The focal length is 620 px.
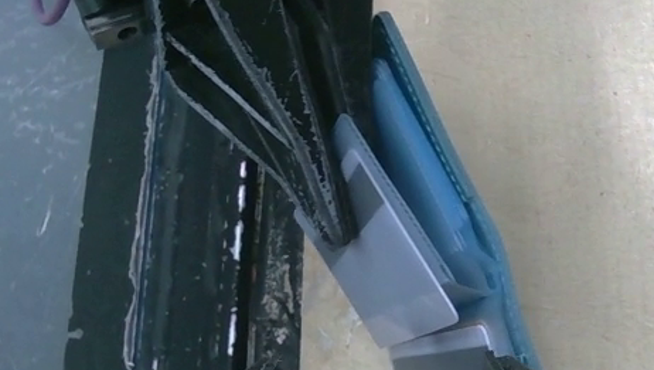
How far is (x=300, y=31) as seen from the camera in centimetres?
16.1

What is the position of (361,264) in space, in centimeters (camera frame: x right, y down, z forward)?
(1.1, 2.5, 19.1)

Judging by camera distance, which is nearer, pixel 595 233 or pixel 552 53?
pixel 595 233

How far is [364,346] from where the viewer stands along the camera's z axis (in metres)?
0.262

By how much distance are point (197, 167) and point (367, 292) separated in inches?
6.63

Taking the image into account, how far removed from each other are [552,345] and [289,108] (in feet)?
0.445

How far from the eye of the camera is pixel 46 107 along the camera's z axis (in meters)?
0.411

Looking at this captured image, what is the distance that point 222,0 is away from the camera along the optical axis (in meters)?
0.146

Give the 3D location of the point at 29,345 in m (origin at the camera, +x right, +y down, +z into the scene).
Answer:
(-0.169, 0.092, 0.363)

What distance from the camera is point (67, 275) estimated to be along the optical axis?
0.362 meters

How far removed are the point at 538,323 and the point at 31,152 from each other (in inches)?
12.92

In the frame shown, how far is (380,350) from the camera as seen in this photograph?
10.13 inches

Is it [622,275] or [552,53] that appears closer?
[622,275]

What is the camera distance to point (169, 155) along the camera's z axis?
13.63 inches

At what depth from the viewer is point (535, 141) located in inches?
9.62

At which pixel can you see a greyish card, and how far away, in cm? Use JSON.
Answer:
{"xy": [401, 264], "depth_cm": 16.7}

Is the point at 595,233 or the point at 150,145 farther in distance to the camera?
the point at 150,145

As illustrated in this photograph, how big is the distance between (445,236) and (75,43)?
1.077 ft
